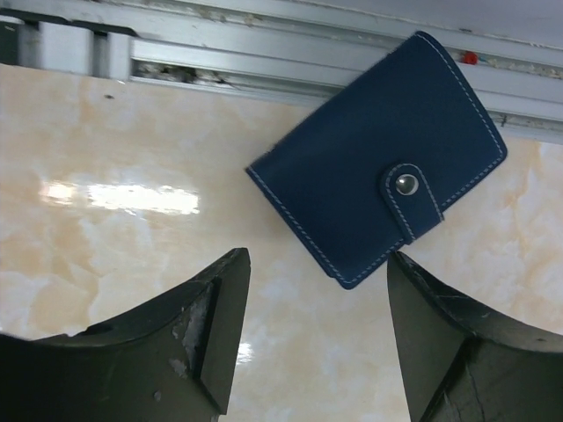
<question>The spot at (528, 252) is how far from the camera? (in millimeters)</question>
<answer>Roughly 205 mm.</answer>
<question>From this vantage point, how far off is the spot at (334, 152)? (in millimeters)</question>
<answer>Roughly 170 mm.</answer>
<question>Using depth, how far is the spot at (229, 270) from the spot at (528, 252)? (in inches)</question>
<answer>Roughly 7.0 in.</answer>
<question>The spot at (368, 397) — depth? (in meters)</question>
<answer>Roughly 0.212 m.</answer>
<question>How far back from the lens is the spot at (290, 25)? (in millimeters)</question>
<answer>Roughly 189 mm.</answer>
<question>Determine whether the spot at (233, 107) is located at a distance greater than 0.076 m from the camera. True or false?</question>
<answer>True.</answer>
